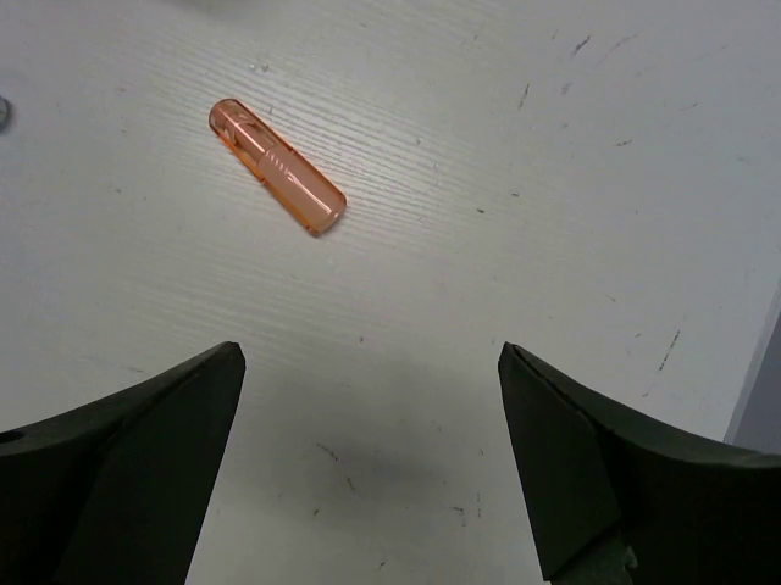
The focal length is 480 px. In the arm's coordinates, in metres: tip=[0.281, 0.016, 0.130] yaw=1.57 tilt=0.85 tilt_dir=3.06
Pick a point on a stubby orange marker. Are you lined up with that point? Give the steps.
Stubby orange marker: at (294, 182)
Spot straight below the gripper: (361, 321)
Offset right in the image ~ -0.035 m
Offset up in the image ~ 0.074 m
Image right, in the arm's axes = (cos(yaw), sin(yaw)) = (cos(1.57), sin(1.57)) = (0.001, 1.000)
Image up, in the arm's axes = (-sin(yaw), cos(yaw)) = (-1.000, 0.001)
Move = offset right * image right + offset up * image up = -0.035 * (0.001, 1.000) + 0.074 * (-1.000, 0.001) = (-0.074, -0.035) m
New position = tip + move = (0.281, 0.016) + (-0.074, -0.035) = (0.207, -0.019) m
Length of the move = sqrt((-0.074)**2 + (-0.035)**2) = 0.082 m
Lined up (within 0.02 m)? 0.082 >= 0.02, so no
